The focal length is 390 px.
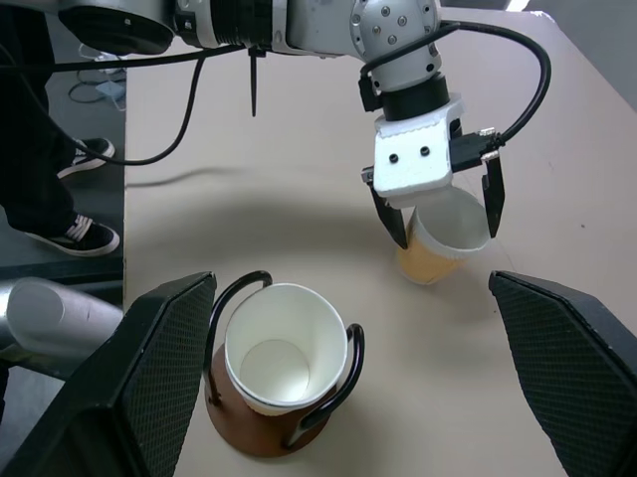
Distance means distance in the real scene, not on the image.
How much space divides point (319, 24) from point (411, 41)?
2.54 inches

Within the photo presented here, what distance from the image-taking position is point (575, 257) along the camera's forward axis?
1.470 feet

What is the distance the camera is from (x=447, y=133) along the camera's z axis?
25.1cm

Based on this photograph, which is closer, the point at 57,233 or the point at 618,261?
the point at 618,261

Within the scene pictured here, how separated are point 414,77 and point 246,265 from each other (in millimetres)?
218

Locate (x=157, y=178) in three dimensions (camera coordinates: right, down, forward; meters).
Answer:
(-0.161, -0.062, 0.404)

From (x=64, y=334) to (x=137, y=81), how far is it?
30.2 cm

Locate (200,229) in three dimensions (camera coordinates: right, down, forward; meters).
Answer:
(-0.111, -0.009, 0.384)

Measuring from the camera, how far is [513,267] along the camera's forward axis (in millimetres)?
423

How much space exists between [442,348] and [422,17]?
0.890 feet

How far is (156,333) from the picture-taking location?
0.069 m

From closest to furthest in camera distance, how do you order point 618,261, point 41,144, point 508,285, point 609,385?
point 609,385 → point 508,285 → point 618,261 → point 41,144

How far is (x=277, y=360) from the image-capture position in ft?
1.071

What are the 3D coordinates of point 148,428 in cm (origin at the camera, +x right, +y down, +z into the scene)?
(-2.7, 3.2, 6.4)

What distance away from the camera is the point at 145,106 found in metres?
0.449

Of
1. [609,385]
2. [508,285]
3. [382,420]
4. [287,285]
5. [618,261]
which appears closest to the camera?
[609,385]

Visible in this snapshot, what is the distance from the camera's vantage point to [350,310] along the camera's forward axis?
364mm

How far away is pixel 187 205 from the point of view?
39.5 centimetres

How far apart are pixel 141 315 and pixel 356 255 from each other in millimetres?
333

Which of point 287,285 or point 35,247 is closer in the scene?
point 287,285

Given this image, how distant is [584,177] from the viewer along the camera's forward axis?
529 millimetres

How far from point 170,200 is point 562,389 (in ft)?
1.240

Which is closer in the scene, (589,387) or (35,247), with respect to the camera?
(589,387)
